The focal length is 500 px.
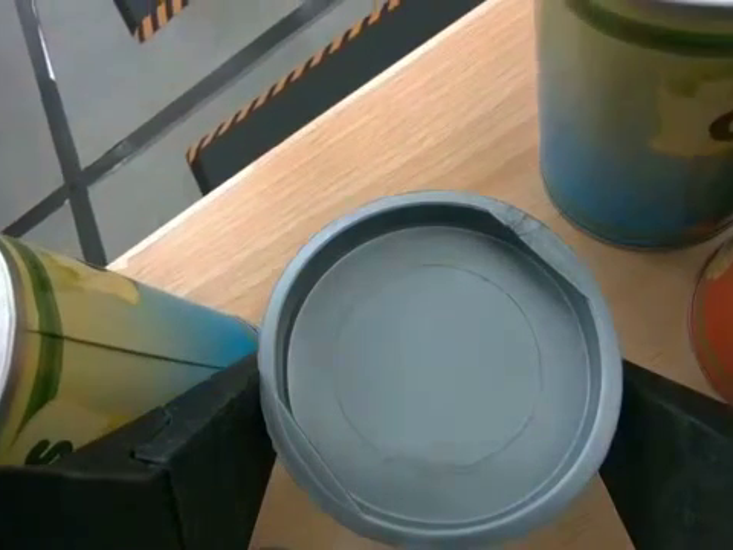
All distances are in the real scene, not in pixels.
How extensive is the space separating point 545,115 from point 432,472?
3.66 inches

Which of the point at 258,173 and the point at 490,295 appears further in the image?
the point at 258,173

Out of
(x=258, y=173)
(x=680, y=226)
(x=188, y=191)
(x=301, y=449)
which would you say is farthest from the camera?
(x=188, y=191)

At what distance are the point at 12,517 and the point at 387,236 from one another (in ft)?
0.23

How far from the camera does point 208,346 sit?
0.14 m

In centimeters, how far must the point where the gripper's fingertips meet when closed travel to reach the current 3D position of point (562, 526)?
6.8

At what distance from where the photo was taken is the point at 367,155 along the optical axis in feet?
0.62

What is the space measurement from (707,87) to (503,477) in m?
0.07

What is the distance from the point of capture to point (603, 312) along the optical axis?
83mm

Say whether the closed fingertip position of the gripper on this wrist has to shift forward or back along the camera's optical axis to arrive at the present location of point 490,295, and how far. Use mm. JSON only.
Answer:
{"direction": "back", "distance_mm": 19}

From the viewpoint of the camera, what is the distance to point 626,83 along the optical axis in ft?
0.28

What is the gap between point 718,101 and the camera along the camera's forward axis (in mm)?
79

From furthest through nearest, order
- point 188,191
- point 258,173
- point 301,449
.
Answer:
1. point 188,191
2. point 258,173
3. point 301,449

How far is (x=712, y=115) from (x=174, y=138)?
1.54 m

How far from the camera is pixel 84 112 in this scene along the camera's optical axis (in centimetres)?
160.2

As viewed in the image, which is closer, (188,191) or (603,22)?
(603,22)

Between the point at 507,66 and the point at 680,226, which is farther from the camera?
the point at 507,66

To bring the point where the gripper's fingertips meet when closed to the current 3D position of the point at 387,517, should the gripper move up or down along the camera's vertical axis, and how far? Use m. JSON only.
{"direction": "down", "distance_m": 0.019}

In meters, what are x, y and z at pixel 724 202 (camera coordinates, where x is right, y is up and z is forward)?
(0.088, 0.018, 0.117)

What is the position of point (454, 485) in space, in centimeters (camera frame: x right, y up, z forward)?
(1.5, -3.5, 8.1)

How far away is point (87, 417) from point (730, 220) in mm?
168

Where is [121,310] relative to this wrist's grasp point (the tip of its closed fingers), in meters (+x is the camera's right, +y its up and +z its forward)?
(-0.072, 0.012, 0.009)

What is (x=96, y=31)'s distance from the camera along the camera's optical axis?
1.68m

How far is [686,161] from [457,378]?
65 millimetres

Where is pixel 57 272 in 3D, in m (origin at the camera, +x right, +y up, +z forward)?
(-0.066, 0.000, 0.107)

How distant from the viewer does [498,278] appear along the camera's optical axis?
0.09 meters

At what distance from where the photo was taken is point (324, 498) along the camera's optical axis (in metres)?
0.08
